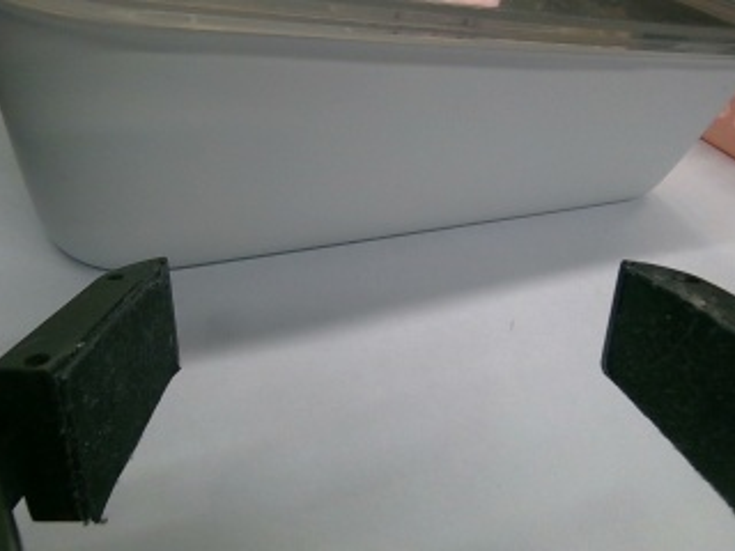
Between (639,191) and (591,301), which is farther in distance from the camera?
(639,191)

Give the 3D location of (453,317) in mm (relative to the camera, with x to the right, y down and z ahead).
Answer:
(30, 15, 176)

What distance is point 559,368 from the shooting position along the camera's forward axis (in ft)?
0.56

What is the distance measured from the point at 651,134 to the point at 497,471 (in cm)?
16.4

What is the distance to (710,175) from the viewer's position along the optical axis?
12.70 inches

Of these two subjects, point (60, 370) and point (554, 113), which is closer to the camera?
point (60, 370)

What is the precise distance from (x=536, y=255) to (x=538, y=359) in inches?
2.19

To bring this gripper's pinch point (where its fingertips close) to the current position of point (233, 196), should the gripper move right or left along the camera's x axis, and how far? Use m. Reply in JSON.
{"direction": "left", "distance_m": 0.044}

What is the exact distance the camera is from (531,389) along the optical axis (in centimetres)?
16.2

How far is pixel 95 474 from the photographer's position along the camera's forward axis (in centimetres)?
6.8

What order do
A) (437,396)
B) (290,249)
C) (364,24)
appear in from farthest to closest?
(290,249), (437,396), (364,24)

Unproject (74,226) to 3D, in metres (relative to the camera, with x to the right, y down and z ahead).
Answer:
(-0.084, -0.014, 0.139)

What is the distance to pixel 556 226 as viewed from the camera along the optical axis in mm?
231

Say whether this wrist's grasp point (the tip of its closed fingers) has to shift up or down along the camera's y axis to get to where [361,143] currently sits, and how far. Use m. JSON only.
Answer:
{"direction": "up", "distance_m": 0.043}

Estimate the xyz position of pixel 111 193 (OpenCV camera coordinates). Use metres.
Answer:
(-0.070, -0.022, 0.133)

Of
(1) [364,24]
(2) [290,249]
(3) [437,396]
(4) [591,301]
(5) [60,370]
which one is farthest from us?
(4) [591,301]

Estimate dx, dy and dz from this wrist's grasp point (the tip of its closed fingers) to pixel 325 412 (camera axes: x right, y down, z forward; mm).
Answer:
(-16, 36, 26)

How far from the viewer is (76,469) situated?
0.208ft

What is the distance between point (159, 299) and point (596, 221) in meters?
0.22

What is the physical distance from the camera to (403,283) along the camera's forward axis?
18.2cm

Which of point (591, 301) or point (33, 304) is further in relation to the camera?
point (591, 301)

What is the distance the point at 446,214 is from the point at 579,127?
59 millimetres

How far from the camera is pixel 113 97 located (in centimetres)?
11.4

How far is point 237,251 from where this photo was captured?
166 mm

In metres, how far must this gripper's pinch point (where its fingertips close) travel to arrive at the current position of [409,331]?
0.06

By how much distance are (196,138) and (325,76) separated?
0.04m
